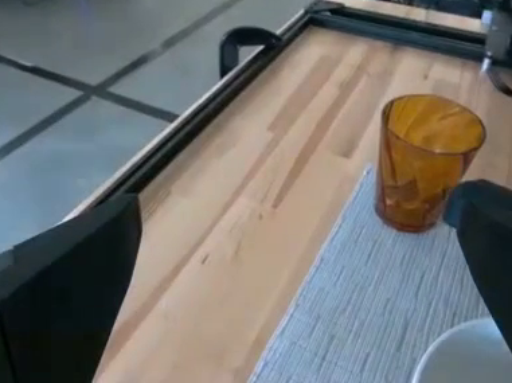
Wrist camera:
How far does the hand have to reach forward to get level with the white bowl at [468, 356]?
13.4 cm
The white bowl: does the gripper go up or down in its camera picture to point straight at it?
down
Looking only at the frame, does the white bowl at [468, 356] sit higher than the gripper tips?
no
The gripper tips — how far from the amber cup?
36.5 cm
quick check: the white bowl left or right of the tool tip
right
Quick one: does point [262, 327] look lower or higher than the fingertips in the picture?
lower
